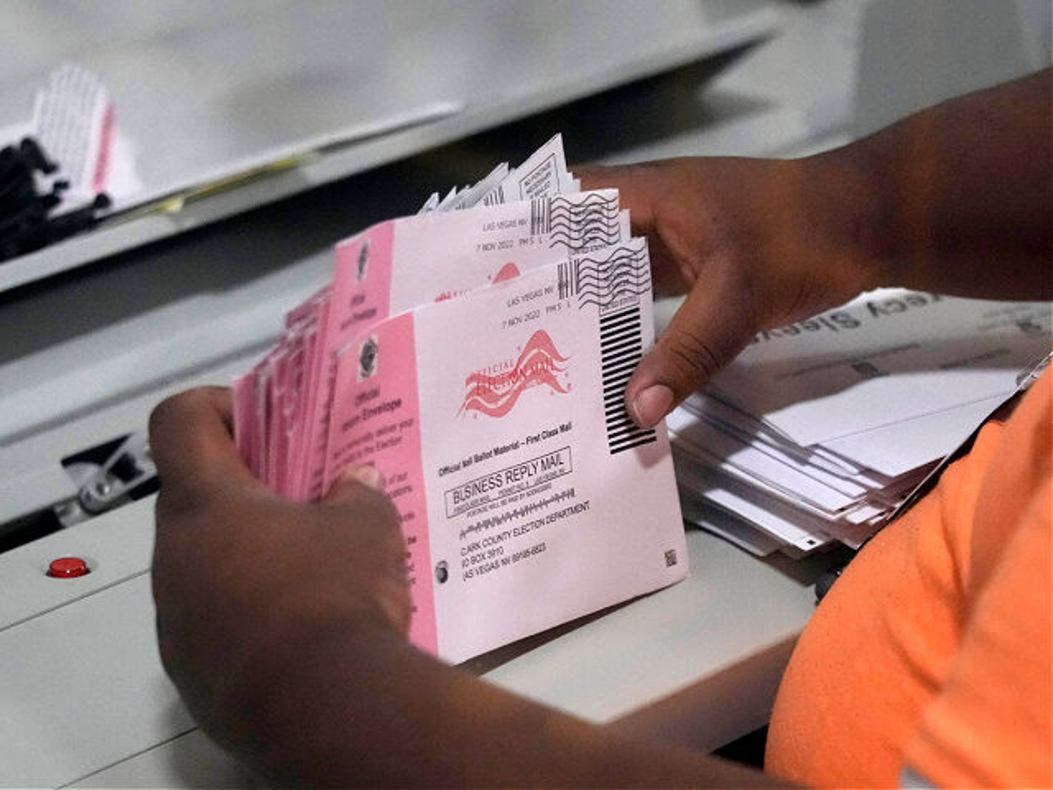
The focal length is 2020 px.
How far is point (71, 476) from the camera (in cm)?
91.4
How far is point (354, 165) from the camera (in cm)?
102.8
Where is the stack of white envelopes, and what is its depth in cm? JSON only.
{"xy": [846, 415], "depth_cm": 81.5}
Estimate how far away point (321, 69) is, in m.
1.14
